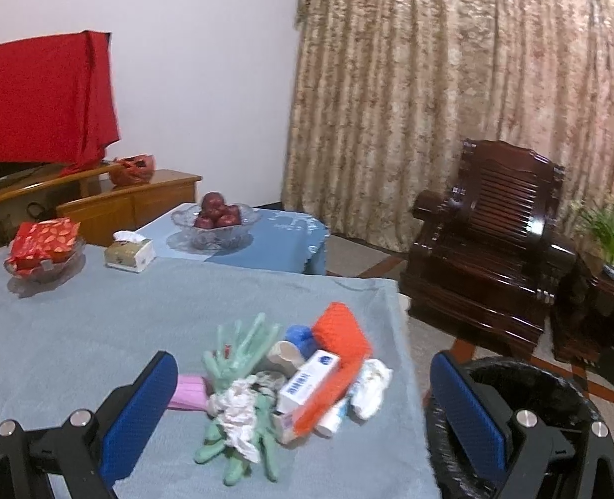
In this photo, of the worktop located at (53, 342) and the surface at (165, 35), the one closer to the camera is the worktop located at (53, 342).
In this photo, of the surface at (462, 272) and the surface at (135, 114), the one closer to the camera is the surface at (462, 272).
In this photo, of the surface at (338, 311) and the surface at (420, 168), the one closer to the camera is the surface at (338, 311).
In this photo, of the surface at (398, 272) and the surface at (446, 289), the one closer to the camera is the surface at (446, 289).
